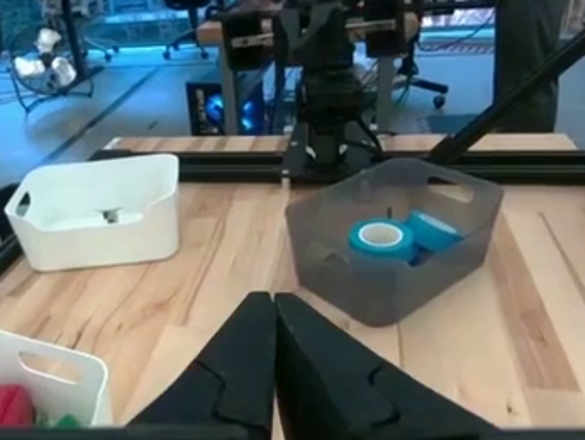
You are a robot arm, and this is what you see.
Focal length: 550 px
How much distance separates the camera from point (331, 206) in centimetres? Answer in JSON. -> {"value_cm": 60.3}
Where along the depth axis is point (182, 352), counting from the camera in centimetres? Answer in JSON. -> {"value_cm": 49.4}
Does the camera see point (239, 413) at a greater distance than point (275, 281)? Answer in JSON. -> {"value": false}
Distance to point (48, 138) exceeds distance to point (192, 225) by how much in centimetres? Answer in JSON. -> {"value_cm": 282.6}
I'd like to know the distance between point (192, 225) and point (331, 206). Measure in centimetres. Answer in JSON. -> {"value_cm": 19.8}
